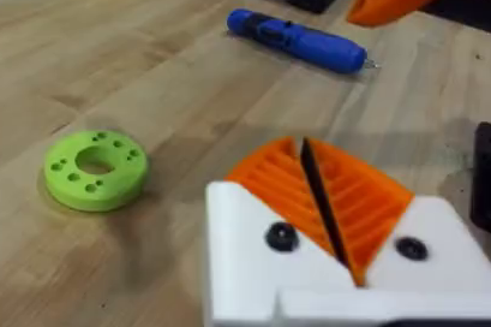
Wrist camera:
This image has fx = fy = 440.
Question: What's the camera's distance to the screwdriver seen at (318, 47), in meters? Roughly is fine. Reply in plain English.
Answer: In this image, the depth of the screwdriver seen at (318, 47) is roughly 0.60 m.

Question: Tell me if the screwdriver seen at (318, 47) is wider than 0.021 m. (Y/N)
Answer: Y

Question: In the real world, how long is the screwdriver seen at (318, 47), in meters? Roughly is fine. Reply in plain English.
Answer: Measured along its longest side, the screwdriver seen at (318, 47) is about 0.24 m.

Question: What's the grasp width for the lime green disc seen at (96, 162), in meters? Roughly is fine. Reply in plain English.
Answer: The lime green disc seen at (96, 162) measures 0.09 m across.

